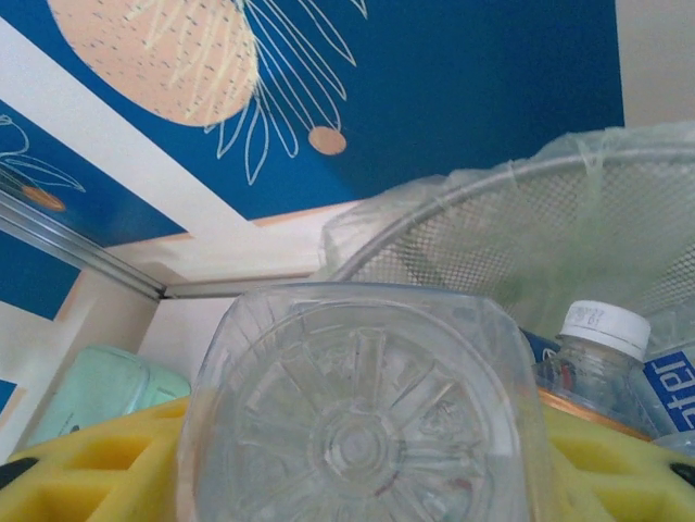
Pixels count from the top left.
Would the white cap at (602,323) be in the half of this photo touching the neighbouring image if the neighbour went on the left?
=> no
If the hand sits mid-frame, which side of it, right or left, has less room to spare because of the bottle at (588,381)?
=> right
